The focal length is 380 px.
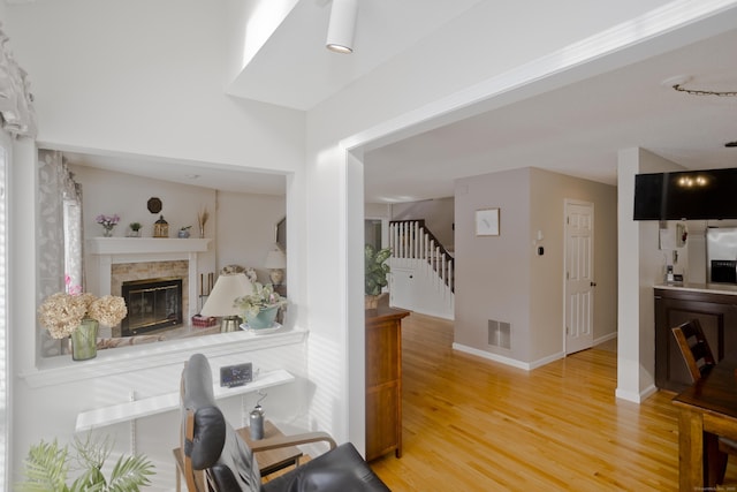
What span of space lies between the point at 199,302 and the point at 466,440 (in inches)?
178

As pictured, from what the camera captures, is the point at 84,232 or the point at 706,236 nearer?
the point at 84,232

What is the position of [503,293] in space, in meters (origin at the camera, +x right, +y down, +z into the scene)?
(1.64, 0.57, 4.66)

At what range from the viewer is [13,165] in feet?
5.61

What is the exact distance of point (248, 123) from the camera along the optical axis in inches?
96.0

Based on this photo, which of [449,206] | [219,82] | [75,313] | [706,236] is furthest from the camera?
[449,206]

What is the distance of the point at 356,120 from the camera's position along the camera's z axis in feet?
7.12

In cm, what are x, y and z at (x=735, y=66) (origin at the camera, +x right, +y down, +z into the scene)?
(183, -90, 191)

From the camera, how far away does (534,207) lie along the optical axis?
4.44 metres

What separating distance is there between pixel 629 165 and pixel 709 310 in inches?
58.3

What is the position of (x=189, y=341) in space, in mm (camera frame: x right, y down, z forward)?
(-1090, 582, 2338)

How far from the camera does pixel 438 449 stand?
2.75 meters

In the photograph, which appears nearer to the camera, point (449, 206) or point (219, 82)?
point (219, 82)

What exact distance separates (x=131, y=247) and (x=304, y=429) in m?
3.65

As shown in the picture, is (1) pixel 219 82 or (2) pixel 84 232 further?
(2) pixel 84 232

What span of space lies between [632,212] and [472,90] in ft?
9.39

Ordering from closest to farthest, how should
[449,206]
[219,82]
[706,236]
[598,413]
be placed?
[219,82] < [598,413] < [706,236] < [449,206]

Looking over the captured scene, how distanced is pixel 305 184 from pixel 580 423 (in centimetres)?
289

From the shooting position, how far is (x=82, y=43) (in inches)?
76.4

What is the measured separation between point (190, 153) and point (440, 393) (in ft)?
9.99

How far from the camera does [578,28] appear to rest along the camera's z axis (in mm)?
1168

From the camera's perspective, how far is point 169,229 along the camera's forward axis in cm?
550

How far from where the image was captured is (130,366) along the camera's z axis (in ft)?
6.73
